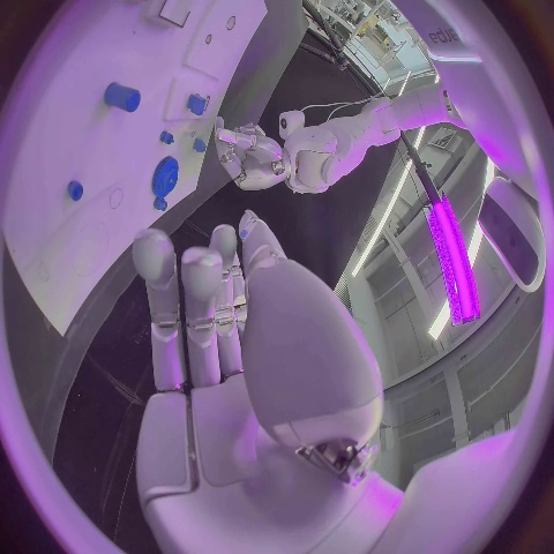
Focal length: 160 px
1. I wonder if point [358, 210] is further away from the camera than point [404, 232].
No.
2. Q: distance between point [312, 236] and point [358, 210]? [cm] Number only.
45
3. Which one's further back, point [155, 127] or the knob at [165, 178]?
knob at [165, 178]
